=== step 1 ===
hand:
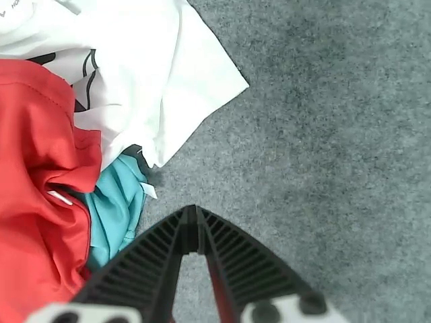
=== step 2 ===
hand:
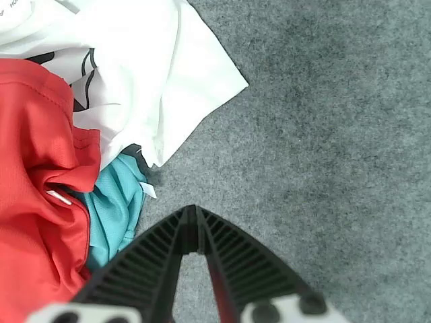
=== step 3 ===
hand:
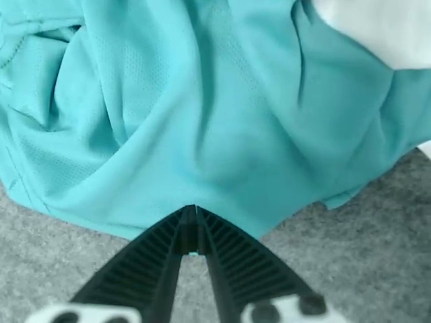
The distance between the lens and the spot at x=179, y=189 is 13.5 centimetres.
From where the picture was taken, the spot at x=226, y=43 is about 11.3 centimetres away.
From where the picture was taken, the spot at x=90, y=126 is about 13.0 centimetres away.
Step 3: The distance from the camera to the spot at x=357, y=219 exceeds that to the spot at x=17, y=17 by 2.1 centimetres.
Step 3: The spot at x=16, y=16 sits 12.6 centimetres from the camera.
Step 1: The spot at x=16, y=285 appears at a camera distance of 20.1 centimetres.
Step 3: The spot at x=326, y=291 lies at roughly 15.7 centimetres from the camera.
